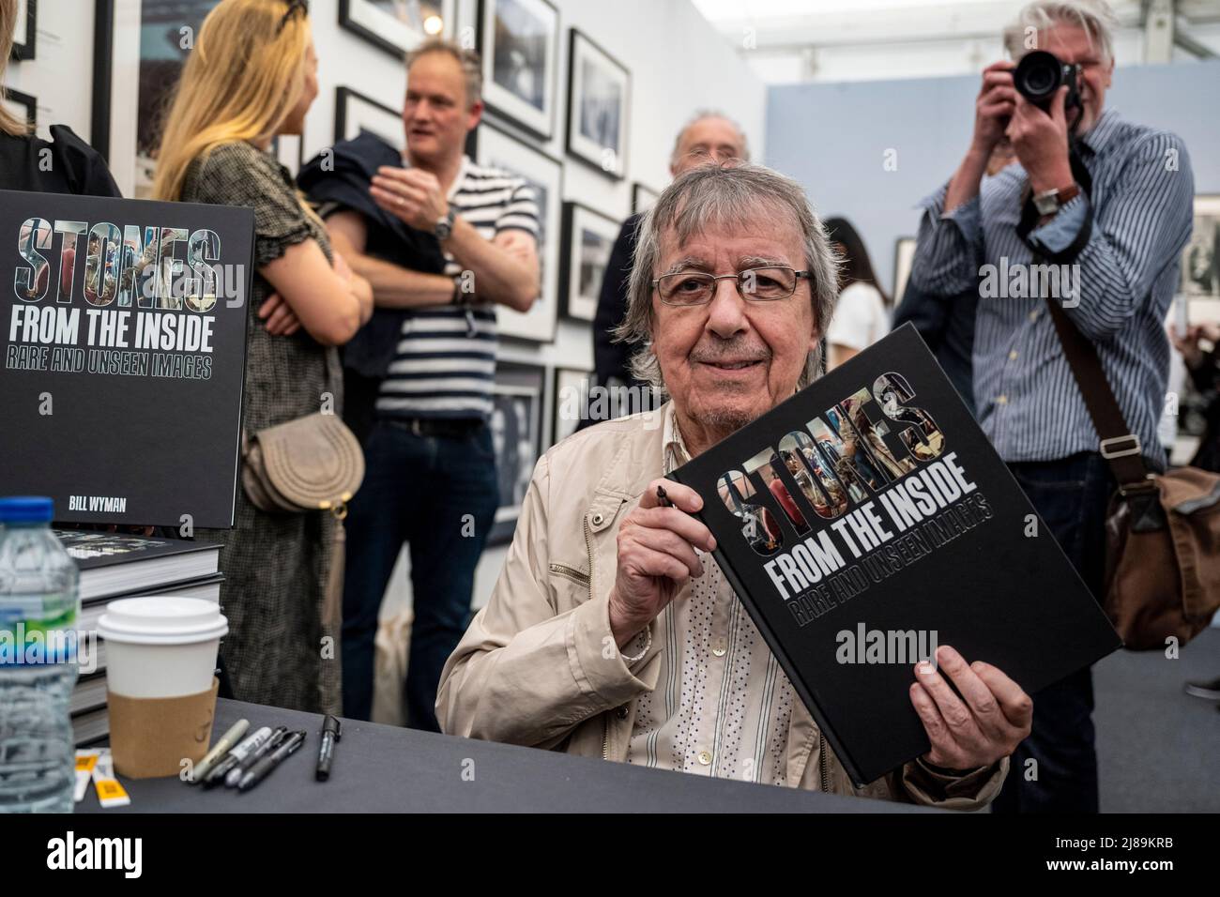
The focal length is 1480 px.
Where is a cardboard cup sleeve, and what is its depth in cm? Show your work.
Location: (160, 733)
Edges: (111, 750), (215, 713)
Size in pixels = sqrt((215 - 111)^2 + (750 - 713)^2) = 110 px
Actual size: about 7.6 cm
Distance = focal length * actual size / size in pixels = 1480 * 7.6 / 110 = 102.3 cm
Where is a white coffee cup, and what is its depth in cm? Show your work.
Location: (161, 646)
Edges: (106, 654), (227, 631)
Size in pixels = sqrt((227 - 106)^2 + (654 - 631)^2) = 123 px
Actual size: about 8.4 cm
Distance = focal length * actual size / size in pixels = 1480 * 8.4 / 123 = 101.1 cm
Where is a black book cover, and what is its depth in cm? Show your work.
Location: (887, 548)
Edges: (777, 409), (1026, 691)
Size in pixels = sqrt((1026 - 777)^2 + (691 - 409)^2) = 376 px
Actual size: about 29.3 cm
Distance = focal length * actual size / size in pixels = 1480 * 29.3 / 376 = 115.3 cm
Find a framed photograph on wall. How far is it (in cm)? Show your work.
Location: (549, 223)
Edges: (512, 136), (544, 341)
Size in pixels = sqrt((544 - 512)^2 + (341 - 136)^2) = 207 px
Actual size: about 51.6 cm
Distance = focal length * actual size / size in pixels = 1480 * 51.6 / 207 = 368.9 cm
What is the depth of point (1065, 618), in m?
1.152
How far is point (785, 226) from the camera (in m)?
1.438
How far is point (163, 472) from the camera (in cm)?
124.6
